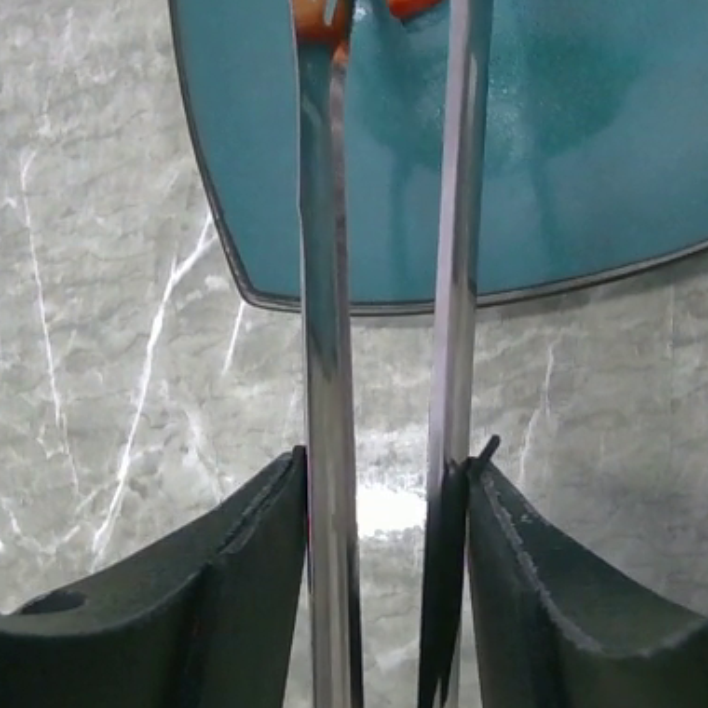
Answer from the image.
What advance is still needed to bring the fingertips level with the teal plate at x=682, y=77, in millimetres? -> 100mm
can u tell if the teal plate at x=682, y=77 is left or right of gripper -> Right
